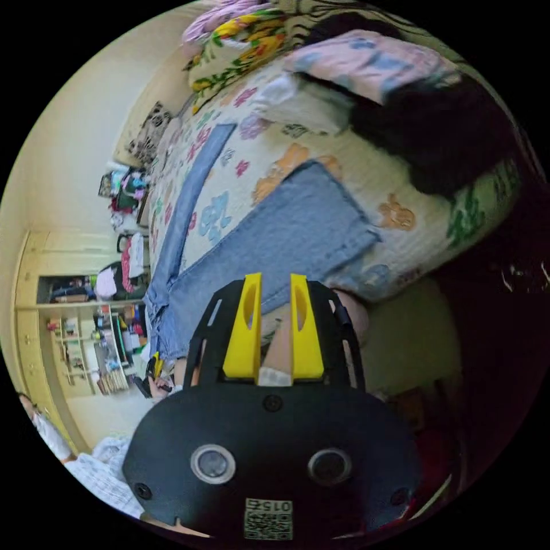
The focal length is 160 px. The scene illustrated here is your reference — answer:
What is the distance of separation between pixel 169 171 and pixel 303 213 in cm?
117.8

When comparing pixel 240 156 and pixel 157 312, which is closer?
pixel 240 156

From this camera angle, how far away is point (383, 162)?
0.575ft

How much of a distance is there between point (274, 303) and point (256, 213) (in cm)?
18.4

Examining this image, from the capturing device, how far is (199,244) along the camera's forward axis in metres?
0.477

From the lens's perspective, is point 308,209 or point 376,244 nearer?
point 376,244

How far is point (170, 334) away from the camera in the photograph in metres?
0.598

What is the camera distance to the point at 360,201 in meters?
0.206

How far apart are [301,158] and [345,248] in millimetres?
198

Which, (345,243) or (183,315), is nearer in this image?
(345,243)

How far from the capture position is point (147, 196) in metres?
1.350

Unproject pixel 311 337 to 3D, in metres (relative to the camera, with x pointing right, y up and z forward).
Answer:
(0.018, -0.028, 0.073)

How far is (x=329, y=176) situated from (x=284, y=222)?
0.366ft

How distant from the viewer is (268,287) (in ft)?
0.993

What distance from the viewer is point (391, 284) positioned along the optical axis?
0.689 feet

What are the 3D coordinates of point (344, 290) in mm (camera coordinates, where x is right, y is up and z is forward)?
(108, -18, 236)

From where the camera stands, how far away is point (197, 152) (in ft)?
1.751

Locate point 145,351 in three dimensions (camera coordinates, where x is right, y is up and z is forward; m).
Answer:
(-0.666, -0.375, 0.621)

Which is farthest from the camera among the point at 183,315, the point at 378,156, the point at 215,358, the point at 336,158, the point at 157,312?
the point at 157,312

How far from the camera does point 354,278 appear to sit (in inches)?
8.91

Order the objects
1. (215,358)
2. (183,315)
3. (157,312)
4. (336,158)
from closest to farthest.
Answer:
1. (215,358)
2. (336,158)
3. (183,315)
4. (157,312)

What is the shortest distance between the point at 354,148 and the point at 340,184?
7.8 centimetres
